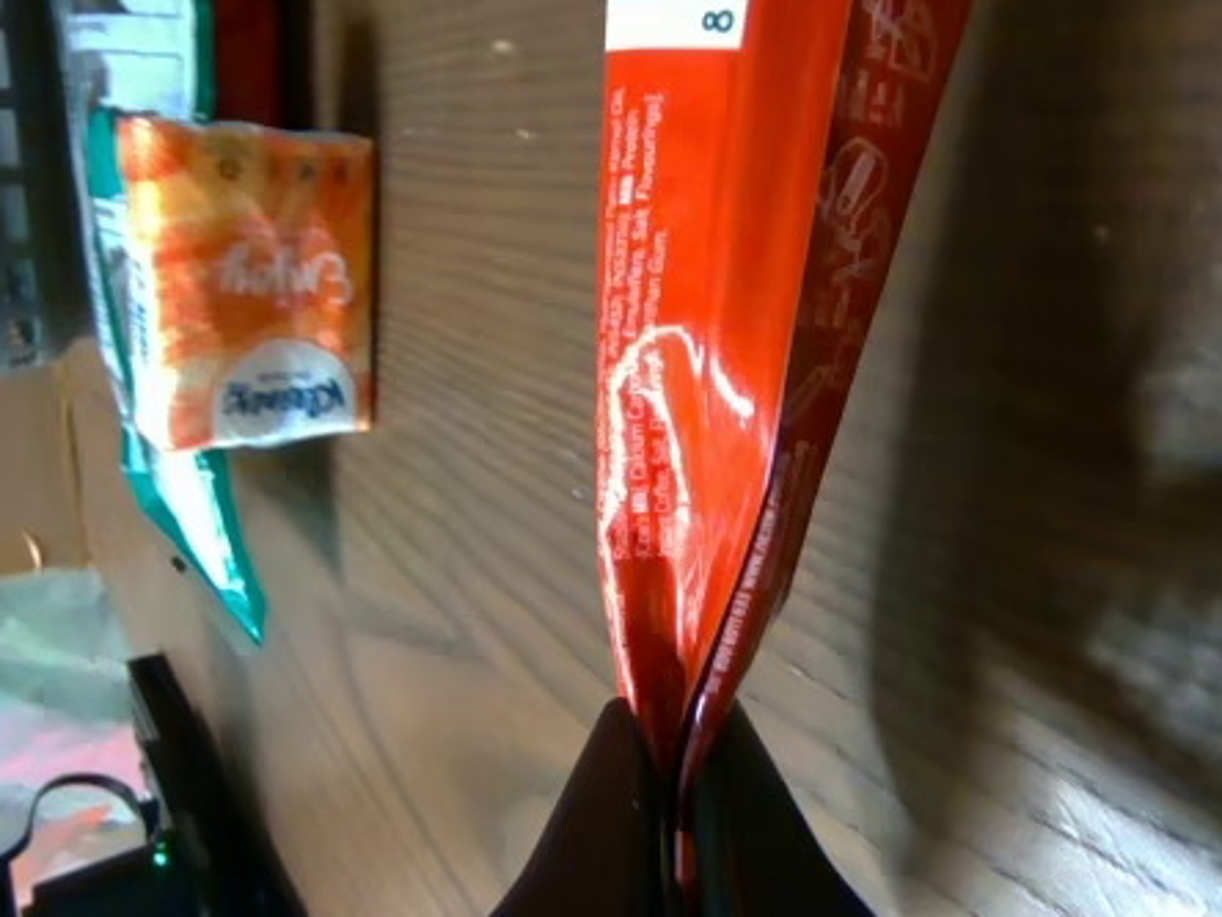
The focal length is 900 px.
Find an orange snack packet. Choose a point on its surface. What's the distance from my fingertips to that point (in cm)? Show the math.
Where the fingertips would meet: at (650, 770), depth ≈ 9.5 cm
Orange snack packet: at (249, 337), depth ≈ 20.8 cm
Forward = object depth − fingertip depth = 20.8 − 9.5 = 11.3 cm
Right of the fingertips ≈ -9.4 cm
Down from the fingertips ≈ -5.9 cm
Distance = √(forward² + right² + down²) = √(11.3² + (-9.4)² + (-5.9)²) = 15.8 cm
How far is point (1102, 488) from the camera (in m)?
0.09
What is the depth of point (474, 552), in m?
0.20
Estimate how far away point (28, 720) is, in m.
0.89
